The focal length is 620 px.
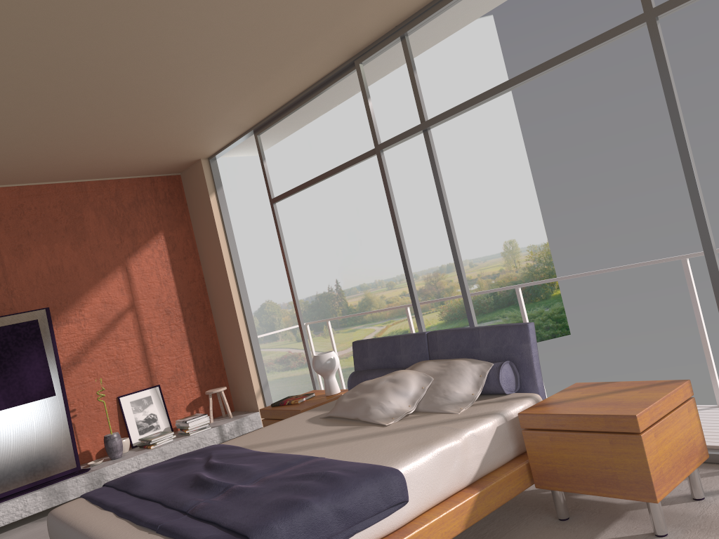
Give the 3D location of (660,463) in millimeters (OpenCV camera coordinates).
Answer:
(1316, 849, 2723)

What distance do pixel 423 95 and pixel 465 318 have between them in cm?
872

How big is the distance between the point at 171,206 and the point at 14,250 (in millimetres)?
1735

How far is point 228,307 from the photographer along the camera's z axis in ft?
23.0

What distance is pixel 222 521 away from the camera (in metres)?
2.46

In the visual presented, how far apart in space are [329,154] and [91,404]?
732 inches

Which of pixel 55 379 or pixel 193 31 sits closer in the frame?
pixel 193 31

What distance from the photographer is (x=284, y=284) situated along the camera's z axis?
2385 centimetres

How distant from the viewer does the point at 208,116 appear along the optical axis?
5.56 m

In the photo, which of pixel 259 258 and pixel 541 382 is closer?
pixel 541 382

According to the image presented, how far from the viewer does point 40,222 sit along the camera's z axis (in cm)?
635

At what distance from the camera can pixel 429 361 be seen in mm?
3997

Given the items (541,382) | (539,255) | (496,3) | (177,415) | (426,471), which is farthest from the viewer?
(539,255)

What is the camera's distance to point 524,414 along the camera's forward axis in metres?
3.12

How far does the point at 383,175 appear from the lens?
194 inches

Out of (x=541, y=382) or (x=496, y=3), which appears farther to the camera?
(x=496, y=3)

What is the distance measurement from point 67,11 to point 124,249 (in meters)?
3.84

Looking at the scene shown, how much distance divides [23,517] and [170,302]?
2.57m

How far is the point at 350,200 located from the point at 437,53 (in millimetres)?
6592

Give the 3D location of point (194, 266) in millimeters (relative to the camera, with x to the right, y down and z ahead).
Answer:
(-1934, -37, 7315)

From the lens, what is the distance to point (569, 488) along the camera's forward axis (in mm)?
2986

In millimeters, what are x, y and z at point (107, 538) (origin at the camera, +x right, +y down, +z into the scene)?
(-1086, 1161, 2686)

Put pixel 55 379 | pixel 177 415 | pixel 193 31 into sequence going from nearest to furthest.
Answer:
pixel 193 31
pixel 55 379
pixel 177 415
